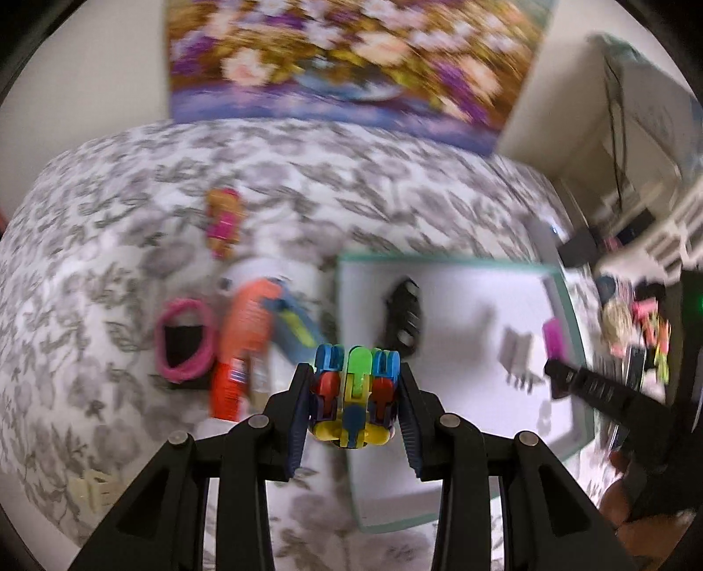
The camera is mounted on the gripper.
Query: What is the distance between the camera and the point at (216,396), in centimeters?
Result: Approximately 17.6 cm
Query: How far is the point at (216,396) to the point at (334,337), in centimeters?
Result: Approximately 11.1 cm
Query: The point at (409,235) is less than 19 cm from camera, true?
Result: No
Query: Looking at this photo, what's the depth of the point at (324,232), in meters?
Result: Approximately 0.276 m
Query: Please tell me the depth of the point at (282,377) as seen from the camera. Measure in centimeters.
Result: Approximately 21.3 cm
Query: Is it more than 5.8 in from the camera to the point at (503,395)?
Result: Yes
